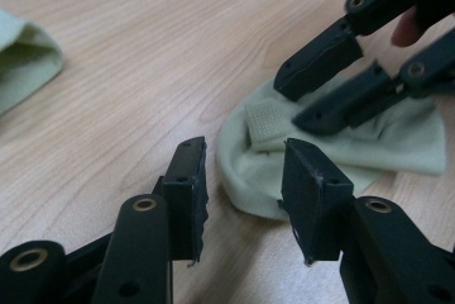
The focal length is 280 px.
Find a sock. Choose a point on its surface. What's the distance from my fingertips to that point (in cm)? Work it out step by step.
Where the fingertips would meet: at (243, 170), depth ≈ 11.4 cm
Sock: at (394, 138), depth ≈ 12.7 cm
Ahead = object depth − fingertip depth = 12.7 − 11.4 = 1.3 cm
Right of the fingertips ≈ 7.2 cm
Down from the fingertips ≈ -1.4 cm
Distance = √(ahead² + right² + down²) = √(1.3² + 7.2² + (-1.4)²) = 7.4 cm
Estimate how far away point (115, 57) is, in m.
0.154
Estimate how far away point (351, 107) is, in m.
0.112
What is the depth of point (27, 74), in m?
0.133
